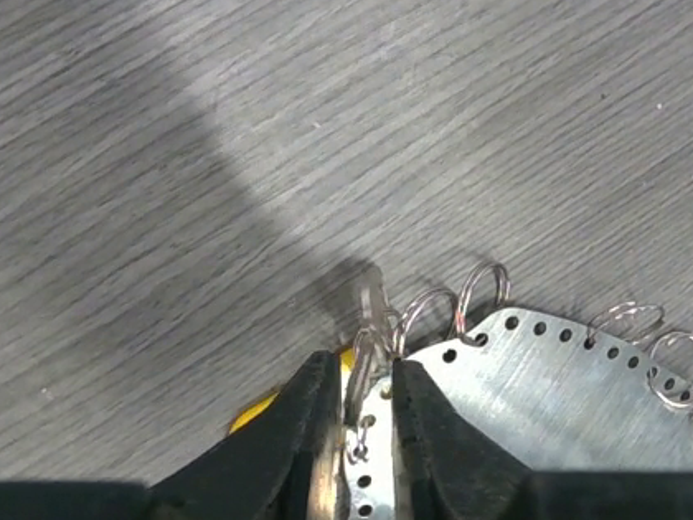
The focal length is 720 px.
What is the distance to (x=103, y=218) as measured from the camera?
0.502ft

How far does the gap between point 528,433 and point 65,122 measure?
0.150 meters

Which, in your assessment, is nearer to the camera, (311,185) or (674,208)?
(311,185)

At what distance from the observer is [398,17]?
161 millimetres

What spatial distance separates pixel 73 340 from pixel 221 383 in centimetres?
3.5

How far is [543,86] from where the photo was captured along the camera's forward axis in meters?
0.178

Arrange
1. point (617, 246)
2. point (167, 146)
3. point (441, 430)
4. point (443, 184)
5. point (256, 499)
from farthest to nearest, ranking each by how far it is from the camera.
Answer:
point (617, 246) → point (443, 184) → point (167, 146) → point (441, 430) → point (256, 499)

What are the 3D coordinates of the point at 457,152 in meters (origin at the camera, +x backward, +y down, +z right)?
(-0.176, -0.026, 0.028)

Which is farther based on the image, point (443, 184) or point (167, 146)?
point (443, 184)

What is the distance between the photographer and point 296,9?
0.505 ft

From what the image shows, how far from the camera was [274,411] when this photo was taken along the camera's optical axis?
109 mm

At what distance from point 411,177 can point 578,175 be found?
0.049m

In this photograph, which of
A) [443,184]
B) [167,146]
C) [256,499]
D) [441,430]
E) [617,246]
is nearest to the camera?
[256,499]

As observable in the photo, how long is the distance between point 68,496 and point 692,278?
0.704 feet

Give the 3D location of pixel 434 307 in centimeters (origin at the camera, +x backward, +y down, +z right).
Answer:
(-18.6, 1.3, 2.3)

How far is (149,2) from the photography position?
0.144m

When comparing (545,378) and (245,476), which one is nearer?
(245,476)

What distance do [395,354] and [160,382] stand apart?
0.192 ft

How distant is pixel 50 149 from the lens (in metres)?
0.146

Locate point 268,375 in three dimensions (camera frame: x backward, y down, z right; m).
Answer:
(-0.176, 0.028, -0.019)

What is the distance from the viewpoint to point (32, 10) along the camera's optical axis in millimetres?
138

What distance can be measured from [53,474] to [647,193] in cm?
17.0

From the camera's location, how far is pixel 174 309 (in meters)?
0.163
